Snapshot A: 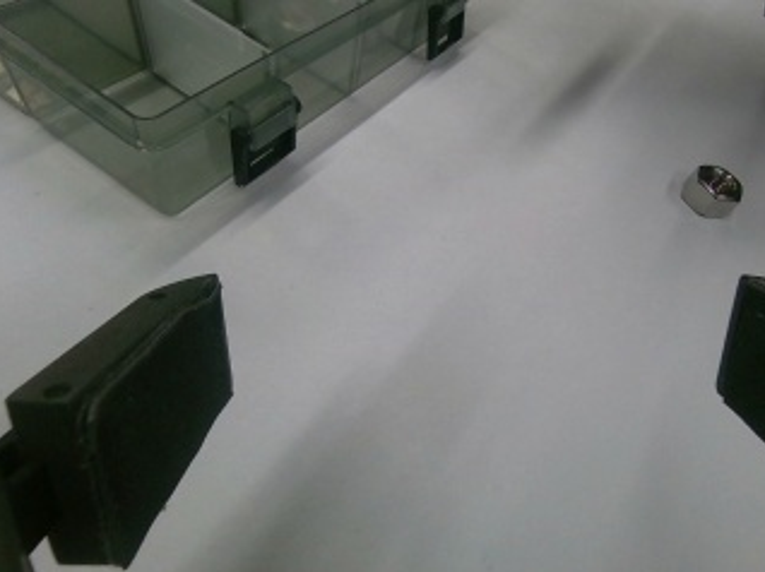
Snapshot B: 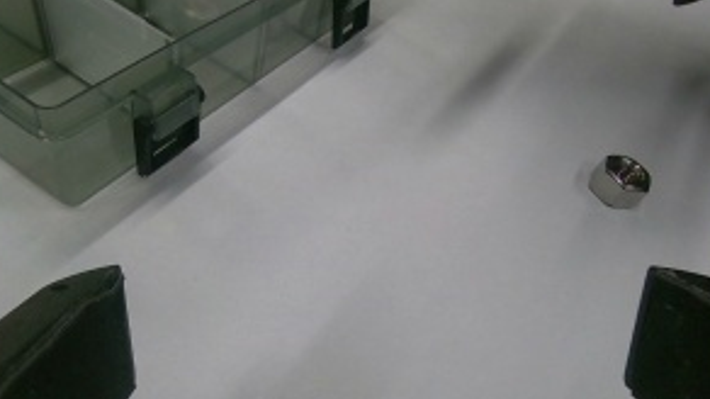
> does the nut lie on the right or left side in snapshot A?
Right.
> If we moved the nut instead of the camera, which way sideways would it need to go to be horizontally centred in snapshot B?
Left.
